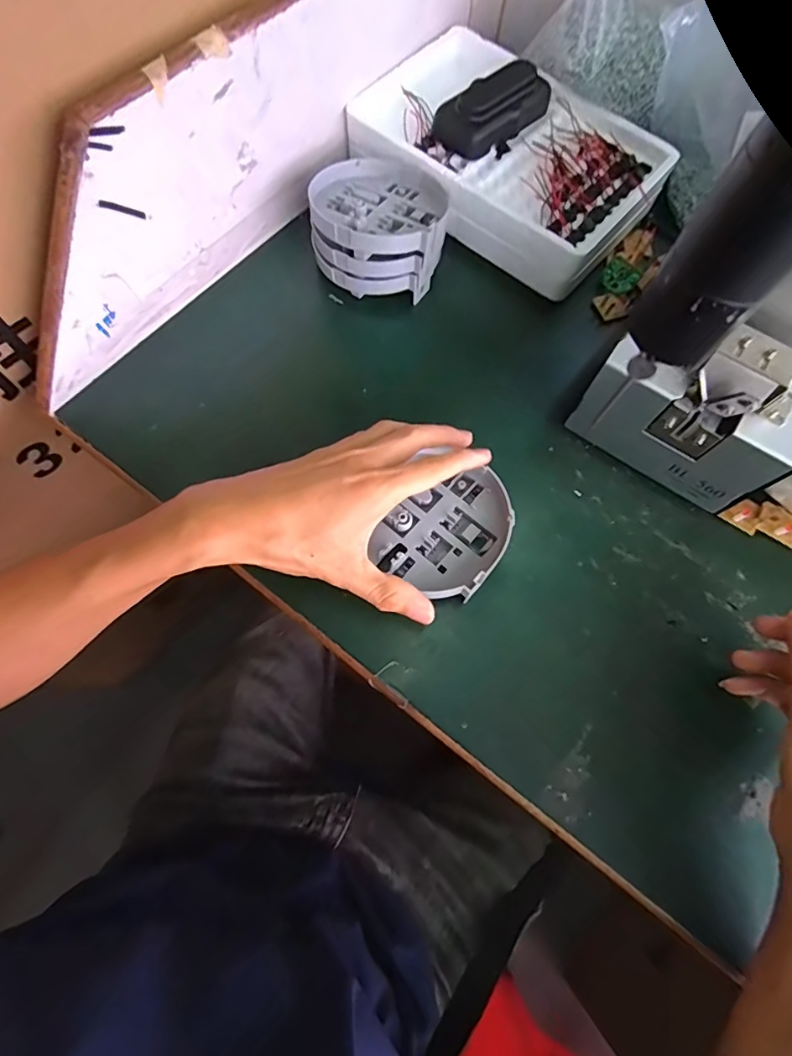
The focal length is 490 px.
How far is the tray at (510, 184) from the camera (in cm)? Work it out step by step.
Opposite edges: (384, 75), (627, 233)
Real size ≈ 24.6 cm
Size in the image = √((627 - 384)² + (233 - 75)²) = 290 px
Depth = focal length · real size / size in the image = 490 · 24.6 / 290 = 41.6 cm
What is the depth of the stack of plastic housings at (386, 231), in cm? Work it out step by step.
Opposite edges: (375, 157), (375, 296)
Real size ≈ 11.0 cm
Size in the image = 296 - 157 = 139 px
Depth = focal length · real size / size in the image = 490 · 11.0 / 139 = 38.8 cm
